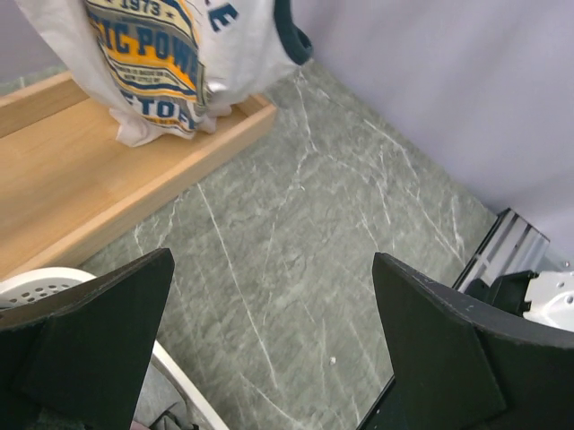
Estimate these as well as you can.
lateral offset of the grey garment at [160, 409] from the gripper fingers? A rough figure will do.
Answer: 0.10 m left
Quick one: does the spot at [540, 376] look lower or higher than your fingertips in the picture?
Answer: lower
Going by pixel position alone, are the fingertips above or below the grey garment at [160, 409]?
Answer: above
